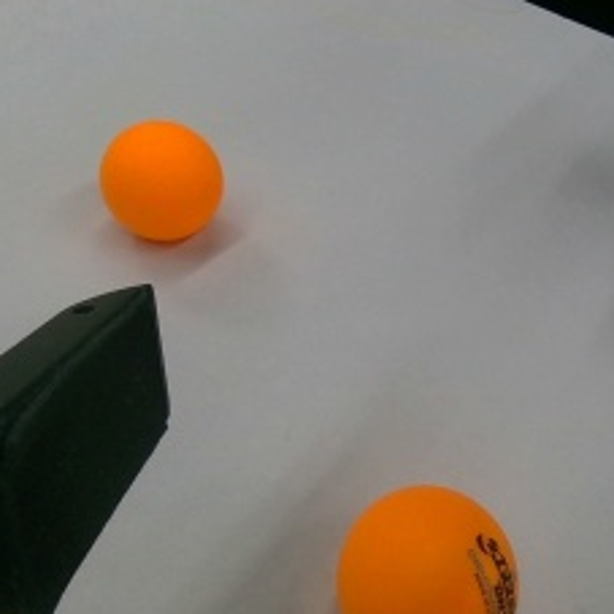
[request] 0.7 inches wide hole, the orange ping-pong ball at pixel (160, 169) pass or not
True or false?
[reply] False
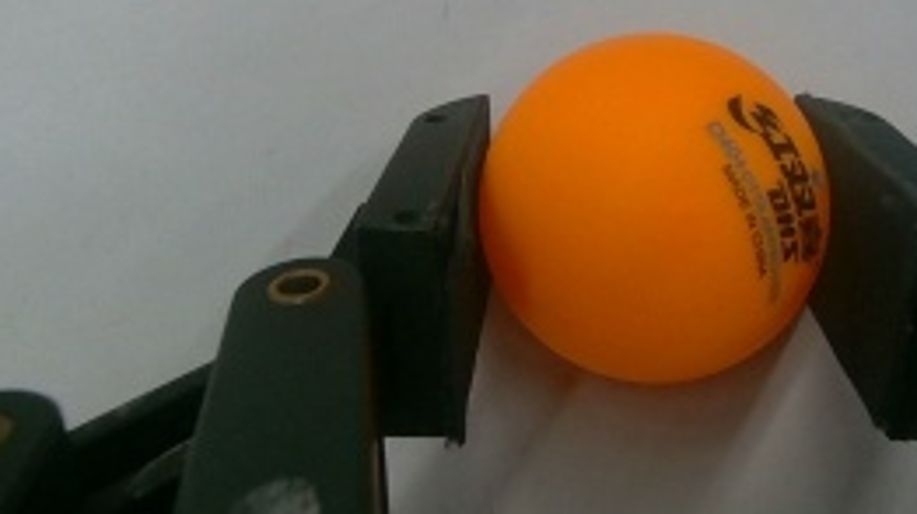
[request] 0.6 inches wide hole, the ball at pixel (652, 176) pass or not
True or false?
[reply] False
